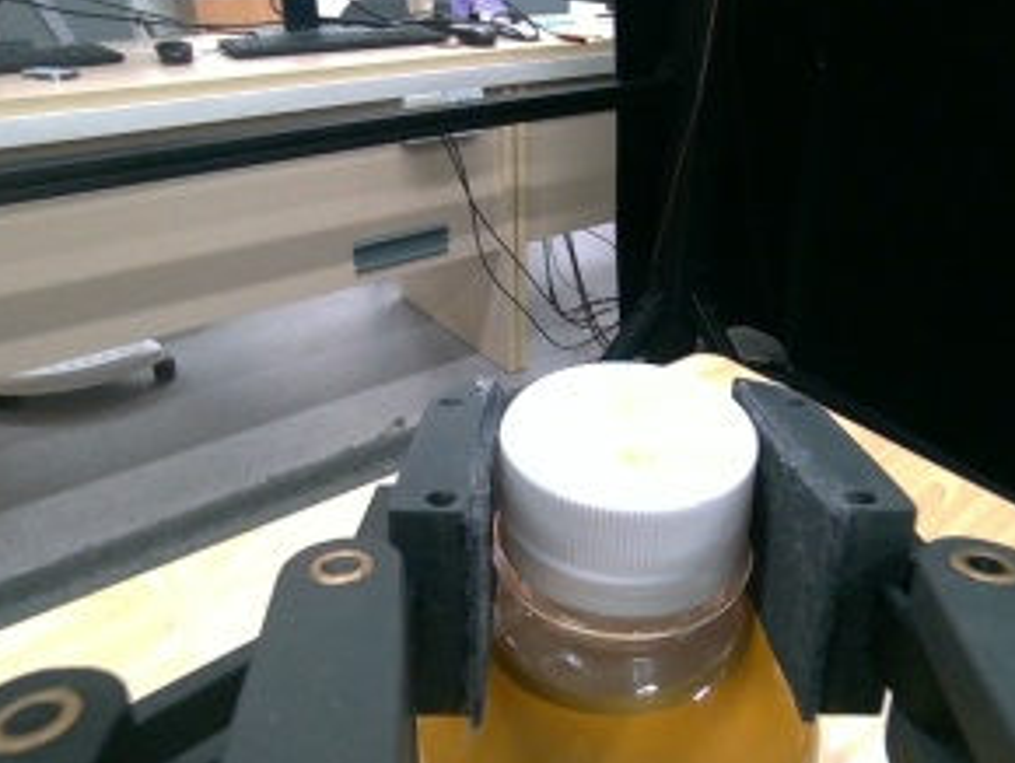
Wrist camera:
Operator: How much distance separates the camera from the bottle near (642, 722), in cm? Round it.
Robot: 8 cm
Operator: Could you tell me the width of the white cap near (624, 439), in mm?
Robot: 27 mm
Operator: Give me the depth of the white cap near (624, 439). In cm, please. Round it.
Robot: 9 cm
